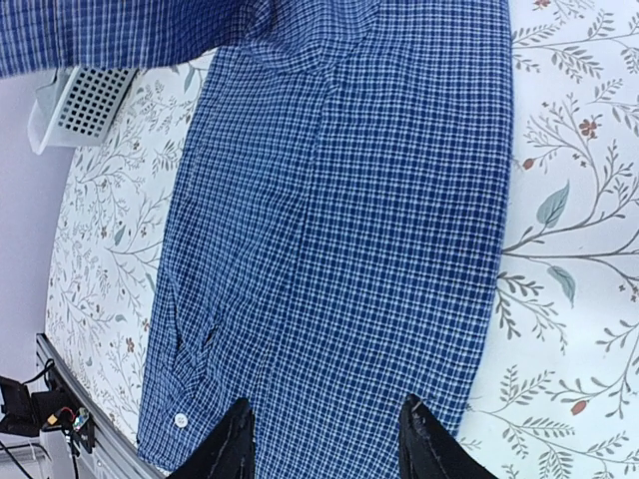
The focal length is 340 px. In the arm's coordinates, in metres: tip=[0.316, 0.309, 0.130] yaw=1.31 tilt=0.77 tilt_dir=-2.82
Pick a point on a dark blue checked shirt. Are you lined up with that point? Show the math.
Dark blue checked shirt: pixel (329, 264)
Going straight down, the gripper lands at: (414, 353)
Offset right in the image ~ -0.054 m
Offset up in the image ~ 0.057 m
Image right, in the arm's axes = (cos(yaw), sin(yaw)) = (cos(1.31), sin(1.31)) = (0.258, 0.966)
Image up, in the arm's axes = (-sin(yaw), cos(yaw)) = (-0.966, 0.258)
Move = offset right * image right + offset up * image up = -0.054 * (0.258, 0.966) + 0.057 * (-0.966, 0.258) = (-0.069, -0.037) m
Target = tip + move = (0.316, 0.309) + (-0.069, -0.037) = (0.247, 0.272) m
Distance to move = sqrt((-0.069)**2 + (-0.037)**2) = 0.078 m
Lined up (within 0.02 m)? 0.078 >= 0.02, so no
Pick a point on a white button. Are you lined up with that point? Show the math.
White button: pixel (181, 418)
Going straight down, the gripper lands at: (414, 353)
Offset right in the image ~ -0.188 m
Offset up in the image ~ -0.071 m
Image right, in the arm's axes = (cos(yaw), sin(yaw)) = (cos(1.31), sin(1.31)) = (0.258, 0.966)
Image up, in the arm's axes = (-sin(yaw), cos(yaw)) = (-0.966, 0.258)
Move = offset right * image right + offset up * image up = -0.188 * (0.258, 0.966) + (-0.071) * (-0.966, 0.258) = (0.020, -0.200) m
Target = tip + move = (0.316, 0.309) + (0.020, -0.200) = (0.336, 0.109) m
Distance to move = sqrt(0.020**2 + (-0.200)**2) = 0.201 m
Lined up (within 0.02 m)? 0.201 >= 0.02, so no
